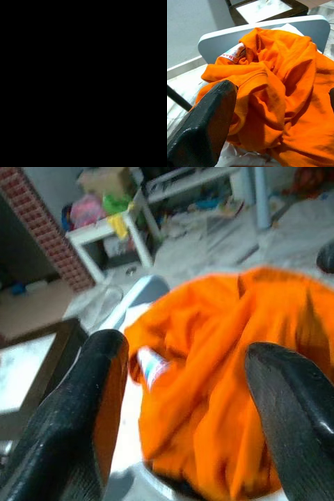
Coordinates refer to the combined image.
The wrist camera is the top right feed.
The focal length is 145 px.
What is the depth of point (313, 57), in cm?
23.1
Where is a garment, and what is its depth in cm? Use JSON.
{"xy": [281, 90], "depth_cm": 21.4}
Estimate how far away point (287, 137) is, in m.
0.209
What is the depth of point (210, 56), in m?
0.435
